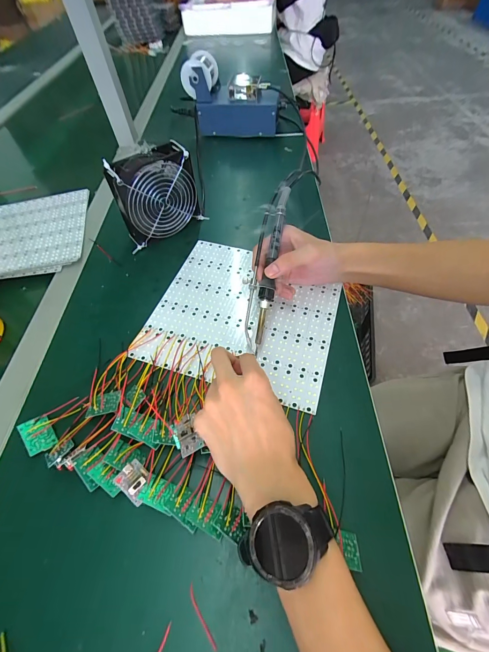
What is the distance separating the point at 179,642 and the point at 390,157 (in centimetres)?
274.0

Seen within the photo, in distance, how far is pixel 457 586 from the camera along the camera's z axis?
0.322 metres

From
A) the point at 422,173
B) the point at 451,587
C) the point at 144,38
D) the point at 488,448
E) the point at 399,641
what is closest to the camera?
the point at 399,641

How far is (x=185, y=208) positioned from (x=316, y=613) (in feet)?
1.613

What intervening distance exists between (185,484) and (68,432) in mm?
140

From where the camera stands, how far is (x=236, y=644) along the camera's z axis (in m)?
0.222

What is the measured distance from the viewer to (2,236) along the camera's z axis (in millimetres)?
513

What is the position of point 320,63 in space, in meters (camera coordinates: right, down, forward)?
(0.488, -1.683, 1.882)

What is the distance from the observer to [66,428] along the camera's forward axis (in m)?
0.319

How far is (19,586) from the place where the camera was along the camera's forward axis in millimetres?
246

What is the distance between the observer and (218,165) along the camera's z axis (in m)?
0.614

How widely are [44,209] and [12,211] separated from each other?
6.2cm

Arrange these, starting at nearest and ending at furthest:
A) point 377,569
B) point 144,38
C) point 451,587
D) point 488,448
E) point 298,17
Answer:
point 377,569
point 451,587
point 488,448
point 144,38
point 298,17

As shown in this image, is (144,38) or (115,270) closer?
(115,270)

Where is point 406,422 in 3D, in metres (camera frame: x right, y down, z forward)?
(0.237, 0.141, 0.429)

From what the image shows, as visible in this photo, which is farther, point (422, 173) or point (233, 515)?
point (422, 173)

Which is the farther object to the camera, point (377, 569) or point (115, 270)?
point (115, 270)

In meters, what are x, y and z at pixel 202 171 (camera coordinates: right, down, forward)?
(-0.086, -0.314, 0.596)

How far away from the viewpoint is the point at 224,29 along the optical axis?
1.394 meters

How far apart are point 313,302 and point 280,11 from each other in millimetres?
1961

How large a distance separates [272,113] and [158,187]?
383 mm

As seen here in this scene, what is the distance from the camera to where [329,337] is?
1.225 ft

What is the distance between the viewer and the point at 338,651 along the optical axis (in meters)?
0.173
